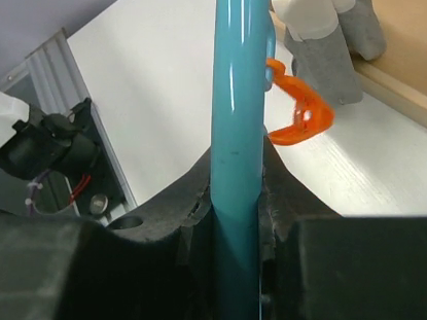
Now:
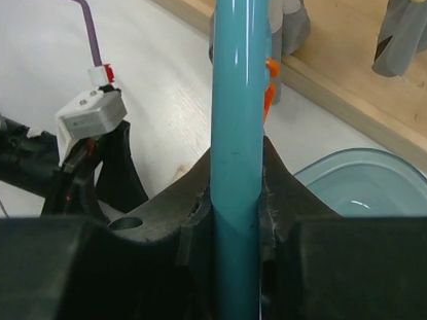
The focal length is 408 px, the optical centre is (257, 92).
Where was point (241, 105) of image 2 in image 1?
moved
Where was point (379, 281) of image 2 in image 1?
on the gripper
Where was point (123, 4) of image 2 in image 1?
hidden
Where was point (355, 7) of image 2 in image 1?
out of view
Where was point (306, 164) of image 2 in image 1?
out of view
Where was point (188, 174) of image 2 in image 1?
on the gripper
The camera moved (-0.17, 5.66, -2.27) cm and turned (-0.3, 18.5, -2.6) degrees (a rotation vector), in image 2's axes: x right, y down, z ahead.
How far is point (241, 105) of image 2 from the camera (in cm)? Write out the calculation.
Same point in image 1: it moved, so can't triangulate
Depth ≈ 9.1 cm
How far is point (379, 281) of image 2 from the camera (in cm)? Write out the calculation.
Same point in image 1: it moves with the camera, so can't triangulate
Depth ≈ 3.1 cm
